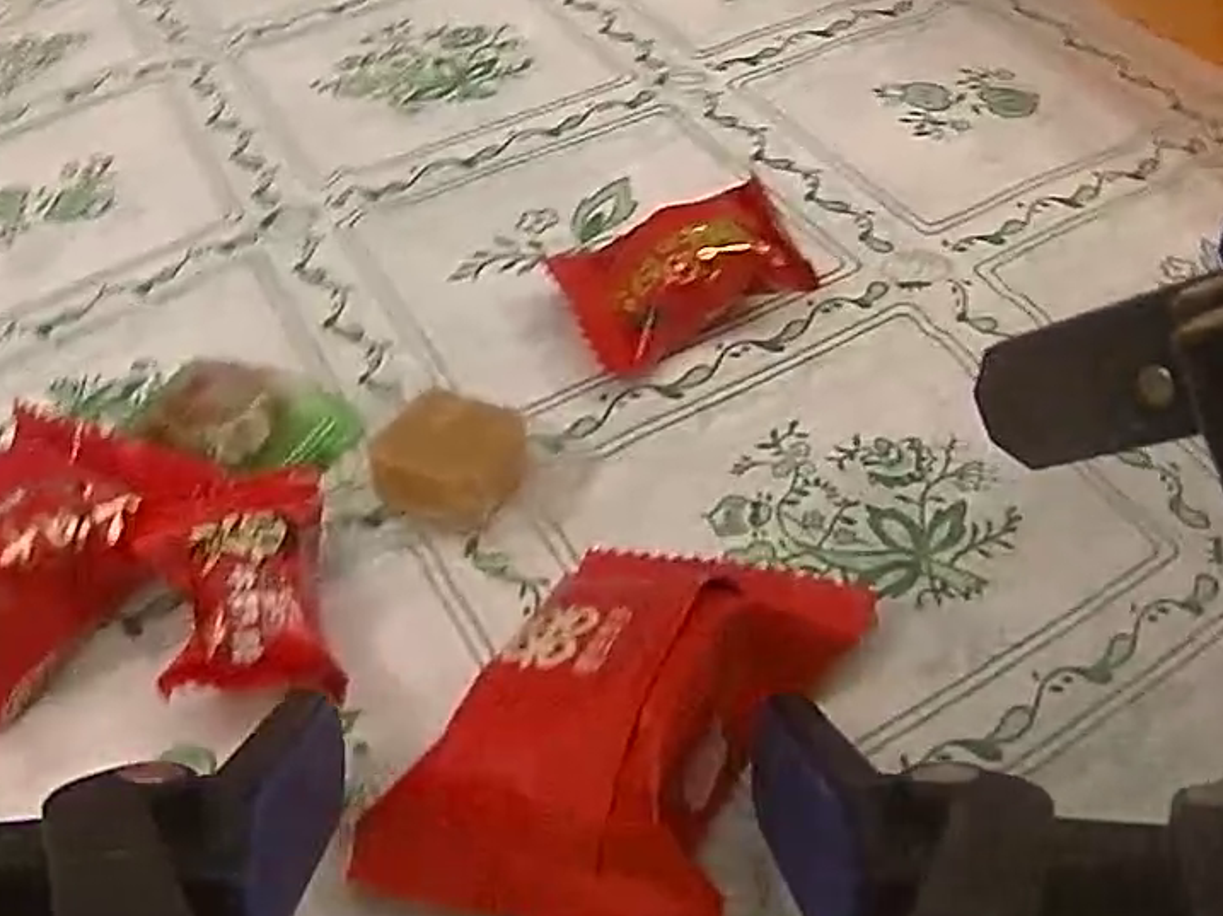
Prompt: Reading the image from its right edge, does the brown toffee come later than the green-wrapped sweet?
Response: No.

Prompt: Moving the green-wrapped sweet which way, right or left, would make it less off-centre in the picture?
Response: Right.

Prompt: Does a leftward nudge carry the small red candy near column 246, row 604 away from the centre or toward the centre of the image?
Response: Away from the centre.

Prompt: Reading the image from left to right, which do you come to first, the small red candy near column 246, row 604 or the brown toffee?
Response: The small red candy.

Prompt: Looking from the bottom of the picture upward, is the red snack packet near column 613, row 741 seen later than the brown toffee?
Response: No.

